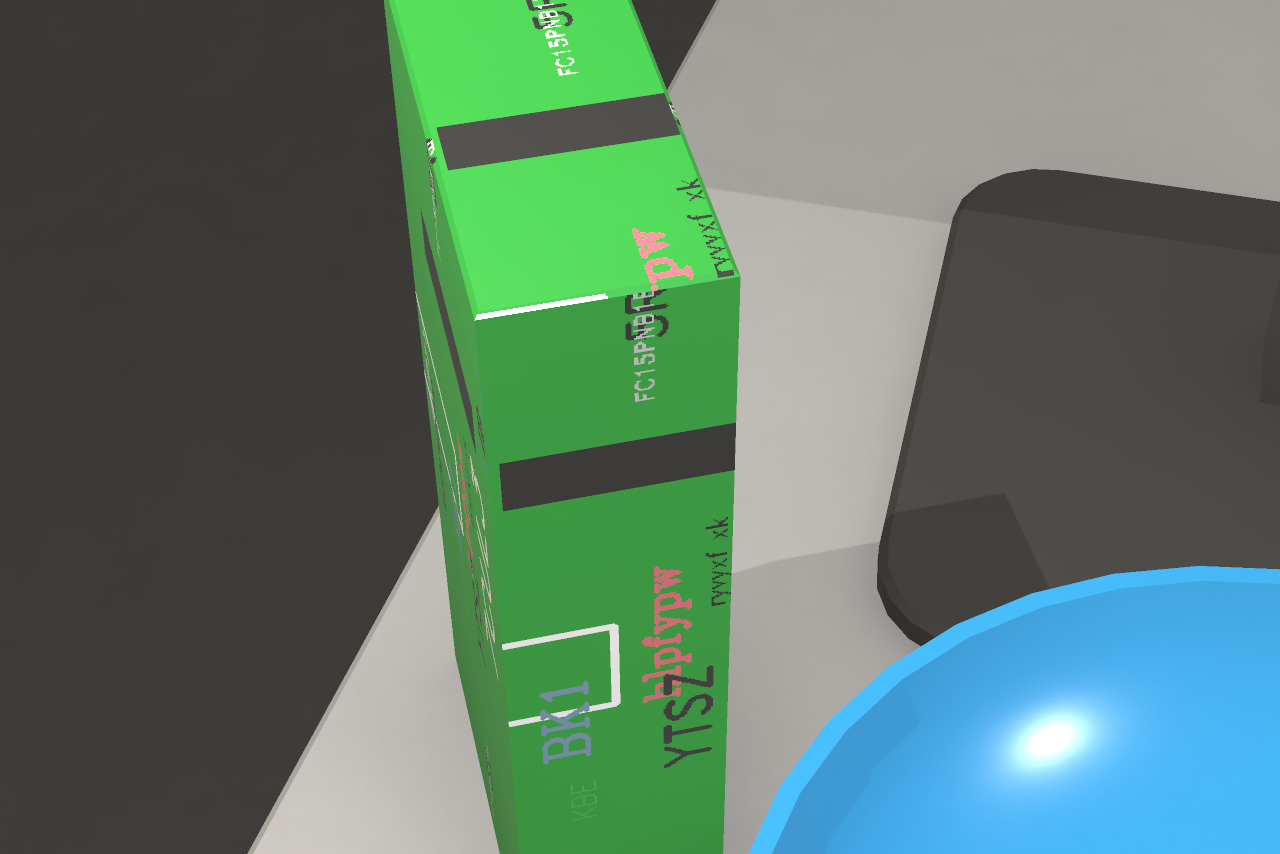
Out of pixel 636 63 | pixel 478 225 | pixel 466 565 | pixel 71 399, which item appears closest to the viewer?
pixel 478 225

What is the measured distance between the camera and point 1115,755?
34.7cm

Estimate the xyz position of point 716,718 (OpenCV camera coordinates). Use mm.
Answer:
(13, 51, 397)

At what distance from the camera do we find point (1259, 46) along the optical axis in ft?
2.184

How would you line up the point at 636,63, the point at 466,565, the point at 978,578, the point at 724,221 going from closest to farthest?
the point at 636,63 → the point at 466,565 → the point at 978,578 → the point at 724,221

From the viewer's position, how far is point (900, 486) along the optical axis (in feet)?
1.742

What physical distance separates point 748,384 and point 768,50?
140 mm

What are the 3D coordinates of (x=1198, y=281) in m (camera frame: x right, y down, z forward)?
(0.143, -0.037, 0.580)

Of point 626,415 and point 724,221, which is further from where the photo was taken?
point 724,221

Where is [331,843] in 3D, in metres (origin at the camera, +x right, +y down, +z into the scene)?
(-0.065, 0.088, 0.475)

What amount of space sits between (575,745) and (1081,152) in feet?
0.999

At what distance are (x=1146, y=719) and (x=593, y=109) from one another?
0.127 m

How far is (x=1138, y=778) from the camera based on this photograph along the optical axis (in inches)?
13.67

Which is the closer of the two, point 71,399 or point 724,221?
point 724,221

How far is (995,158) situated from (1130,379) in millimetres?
101

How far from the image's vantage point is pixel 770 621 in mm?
516

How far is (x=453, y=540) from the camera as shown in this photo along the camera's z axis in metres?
0.445

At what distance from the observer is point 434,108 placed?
0.349 m

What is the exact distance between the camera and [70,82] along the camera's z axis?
1.914 meters

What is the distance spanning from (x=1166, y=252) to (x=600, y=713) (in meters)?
0.263

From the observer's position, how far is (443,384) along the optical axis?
39.9cm

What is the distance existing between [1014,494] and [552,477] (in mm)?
211

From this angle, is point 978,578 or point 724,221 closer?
point 978,578
